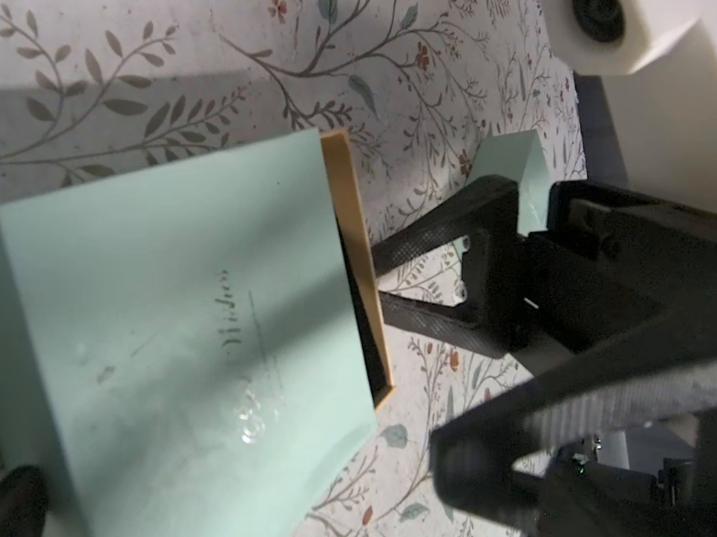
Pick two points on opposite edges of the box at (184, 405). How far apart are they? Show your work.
Actual size ≈ 9.3 cm
Opposite edges: (3, 452), (364, 360)
Apparent size = √((364 - 3)² + (452 - 360)²) = 373 px
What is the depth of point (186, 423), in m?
0.102
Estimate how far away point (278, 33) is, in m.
0.193
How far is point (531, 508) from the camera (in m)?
0.095
